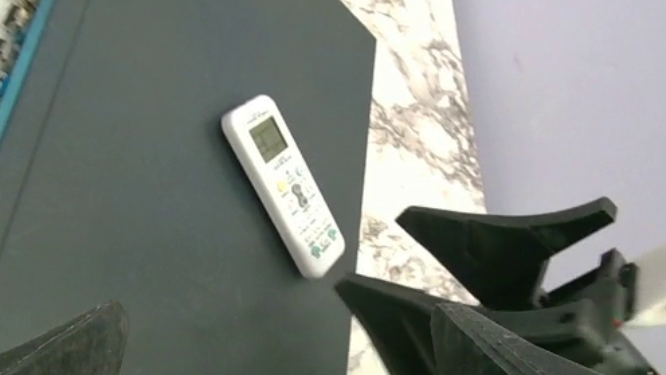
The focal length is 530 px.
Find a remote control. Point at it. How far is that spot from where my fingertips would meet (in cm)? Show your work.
Where the fingertips would meet: at (283, 317), depth ≈ 14.9 cm
Remote control: at (255, 129), depth ≈ 35.4 cm
Forward = object depth − fingertip depth = 35.4 − 14.9 = 20.5 cm
Right of the fingertips ≈ -2.7 cm
Down from the fingertips ≈ -10.0 cm
Distance = √(forward² + right² + down²) = √(20.5² + (-2.7)² + (-10.0)²) = 23.0 cm
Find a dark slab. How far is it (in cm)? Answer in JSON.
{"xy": [118, 196], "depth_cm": 29.3}
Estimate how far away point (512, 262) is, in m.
0.321
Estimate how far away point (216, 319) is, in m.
0.332
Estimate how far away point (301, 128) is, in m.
0.426
